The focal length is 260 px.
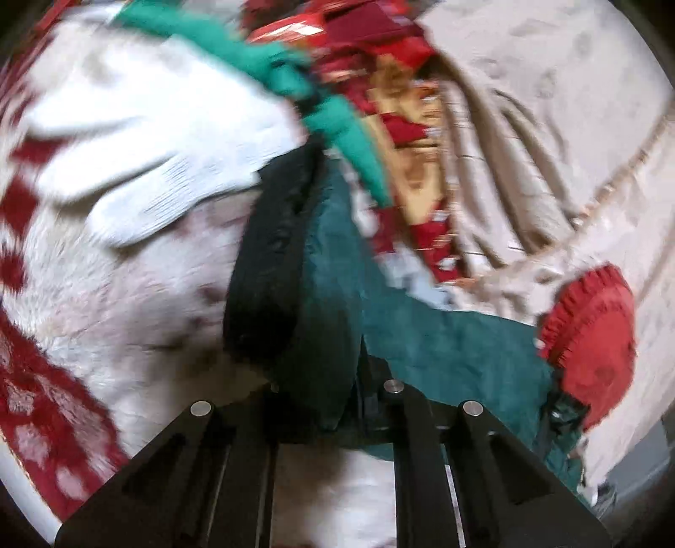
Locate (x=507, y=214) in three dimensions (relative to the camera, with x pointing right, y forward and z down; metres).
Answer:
(0.340, 0.418, -0.121)

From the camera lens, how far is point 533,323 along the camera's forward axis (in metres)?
0.373

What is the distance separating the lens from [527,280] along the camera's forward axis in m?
0.350

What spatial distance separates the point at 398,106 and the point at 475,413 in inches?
18.11

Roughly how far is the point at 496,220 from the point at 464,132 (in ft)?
0.588

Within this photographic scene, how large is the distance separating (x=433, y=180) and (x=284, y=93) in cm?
31.9

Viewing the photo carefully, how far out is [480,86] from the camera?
35.6cm

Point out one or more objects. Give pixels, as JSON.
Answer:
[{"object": "white glove", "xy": [139, 169]}]

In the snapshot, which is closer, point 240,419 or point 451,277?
point 240,419

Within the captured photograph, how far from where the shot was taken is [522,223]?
16.14 inches

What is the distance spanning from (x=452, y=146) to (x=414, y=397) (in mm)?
487

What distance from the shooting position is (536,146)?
0.356 metres

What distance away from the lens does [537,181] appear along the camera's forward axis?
0.348 meters

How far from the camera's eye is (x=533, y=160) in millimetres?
350

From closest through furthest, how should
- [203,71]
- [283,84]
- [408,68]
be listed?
[203,71], [283,84], [408,68]

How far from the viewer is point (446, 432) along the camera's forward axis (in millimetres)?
64

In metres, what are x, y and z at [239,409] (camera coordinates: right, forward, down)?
(-0.029, 0.069, 0.041)

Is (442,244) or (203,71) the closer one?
(203,71)
